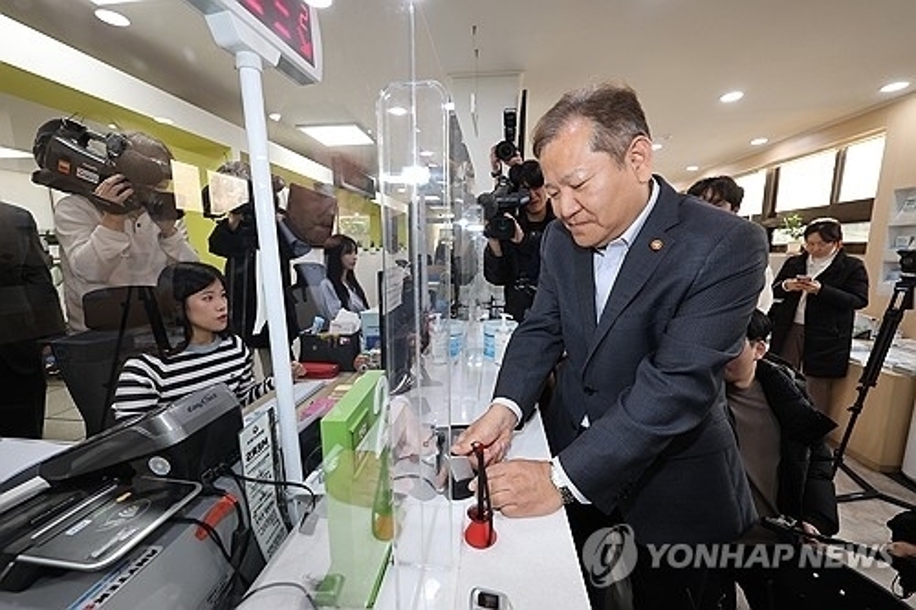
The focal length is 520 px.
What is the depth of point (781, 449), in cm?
173.7
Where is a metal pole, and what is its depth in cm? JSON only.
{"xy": [268, 257], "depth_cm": 98.2}
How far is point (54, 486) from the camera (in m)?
0.855
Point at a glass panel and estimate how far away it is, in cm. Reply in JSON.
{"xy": [411, 334], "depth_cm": 93.5}
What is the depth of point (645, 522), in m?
1.282
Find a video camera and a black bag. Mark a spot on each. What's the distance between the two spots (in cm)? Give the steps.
Video camera: at (99, 163), depth ≈ 159.0 cm
Black bag: at (330, 348), depth ≈ 163.7 cm
Difference across the image ≈ 89.9 cm
Depth difference = 163.7 - 159.0 = 4.7 cm
Distance = √(difference across the image² + depth difference²) = √(89.9² + 4.7²) = 90.0 cm
